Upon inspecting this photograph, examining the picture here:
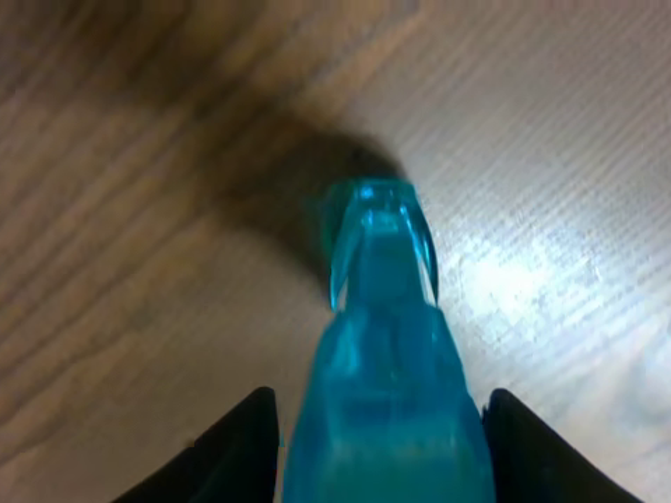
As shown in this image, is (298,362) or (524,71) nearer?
(524,71)

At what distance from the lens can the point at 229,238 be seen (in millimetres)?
197

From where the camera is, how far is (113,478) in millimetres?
252

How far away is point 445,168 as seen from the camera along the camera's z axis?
0.600 ft

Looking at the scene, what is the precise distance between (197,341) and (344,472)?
0.160 metres

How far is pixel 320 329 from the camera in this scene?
0.700 feet

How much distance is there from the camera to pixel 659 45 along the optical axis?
16.2 centimetres

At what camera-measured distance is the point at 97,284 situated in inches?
8.15

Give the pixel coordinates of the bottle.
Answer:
(380, 308)

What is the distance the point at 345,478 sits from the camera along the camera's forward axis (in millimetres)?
71

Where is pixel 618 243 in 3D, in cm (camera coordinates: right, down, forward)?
(12.8, -0.3, 19.3)

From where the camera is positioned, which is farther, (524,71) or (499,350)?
(499,350)

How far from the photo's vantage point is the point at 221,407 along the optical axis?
23.2 cm

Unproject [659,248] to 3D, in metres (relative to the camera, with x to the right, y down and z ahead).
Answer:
(0.148, -0.002, 0.193)

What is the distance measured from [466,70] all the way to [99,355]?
0.205m

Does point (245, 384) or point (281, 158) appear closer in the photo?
point (281, 158)

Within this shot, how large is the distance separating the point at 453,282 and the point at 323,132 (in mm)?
87

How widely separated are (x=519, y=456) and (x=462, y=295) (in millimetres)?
143
